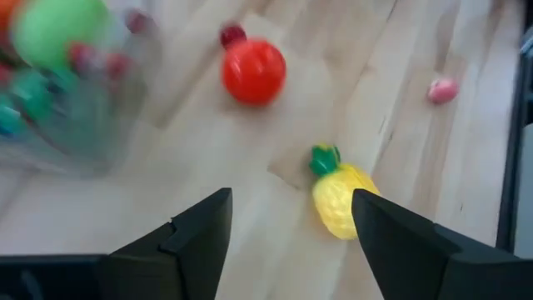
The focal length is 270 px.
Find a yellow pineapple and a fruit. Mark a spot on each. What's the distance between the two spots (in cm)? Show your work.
Yellow pineapple: pixel (343, 178), depth ≈ 19.9 cm
Fruit: pixel (254, 70), depth ≈ 20.8 cm
Offset across the image ≈ 10.6 cm
Depth offset = 20.8 - 19.9 = 0.9 cm
Straight-line distance = sqrt(offset across the image^2 + depth offset^2) = sqrt(10.6^2 + 0.9^2) = 10.6 cm
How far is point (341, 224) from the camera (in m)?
0.193
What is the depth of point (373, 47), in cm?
29.9
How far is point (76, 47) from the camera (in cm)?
18.2
